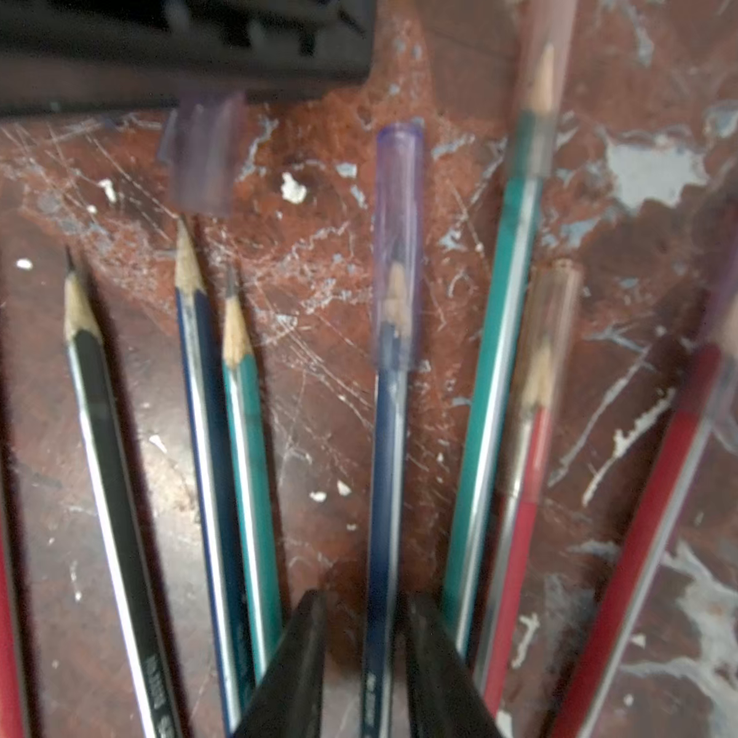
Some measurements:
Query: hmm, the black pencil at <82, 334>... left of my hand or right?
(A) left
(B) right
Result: A
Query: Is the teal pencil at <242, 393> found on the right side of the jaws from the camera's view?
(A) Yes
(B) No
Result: B
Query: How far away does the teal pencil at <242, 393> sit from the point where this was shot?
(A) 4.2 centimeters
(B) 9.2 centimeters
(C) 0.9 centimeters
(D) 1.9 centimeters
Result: B
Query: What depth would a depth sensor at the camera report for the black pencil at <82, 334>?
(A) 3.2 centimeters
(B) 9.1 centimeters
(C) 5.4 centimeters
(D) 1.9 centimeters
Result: B
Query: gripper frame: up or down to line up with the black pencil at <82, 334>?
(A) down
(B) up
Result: B
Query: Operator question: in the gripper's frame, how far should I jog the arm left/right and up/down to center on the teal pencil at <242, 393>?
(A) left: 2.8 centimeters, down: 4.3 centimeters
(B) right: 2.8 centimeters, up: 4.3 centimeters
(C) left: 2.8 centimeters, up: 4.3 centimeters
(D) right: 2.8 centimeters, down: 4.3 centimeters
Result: C
